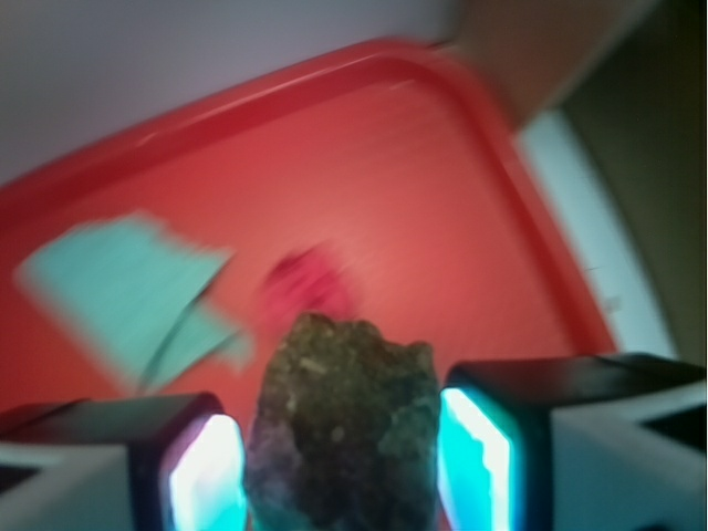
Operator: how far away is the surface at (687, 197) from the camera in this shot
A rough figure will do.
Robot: about 17 centimeters
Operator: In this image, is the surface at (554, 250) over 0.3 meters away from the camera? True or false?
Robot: false
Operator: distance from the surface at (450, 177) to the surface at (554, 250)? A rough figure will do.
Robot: about 7 centimeters
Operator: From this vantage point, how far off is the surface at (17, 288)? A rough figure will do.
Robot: about 20 centimeters
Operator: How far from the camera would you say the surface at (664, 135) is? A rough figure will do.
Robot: about 16 centimeters
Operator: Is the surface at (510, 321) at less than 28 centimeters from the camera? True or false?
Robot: true
